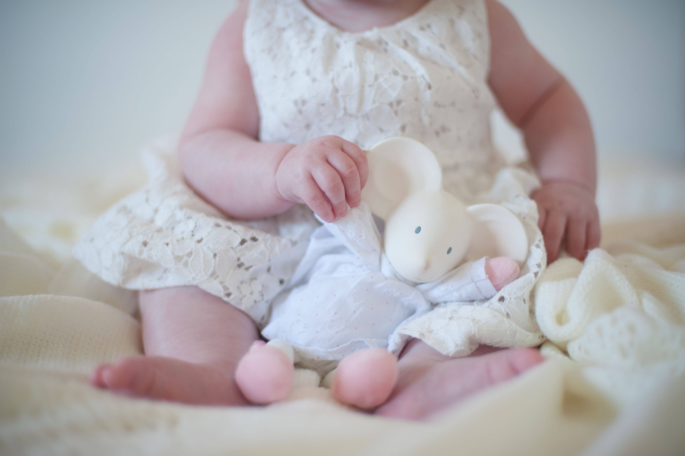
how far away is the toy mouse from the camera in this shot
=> 33.5cm, roughly.
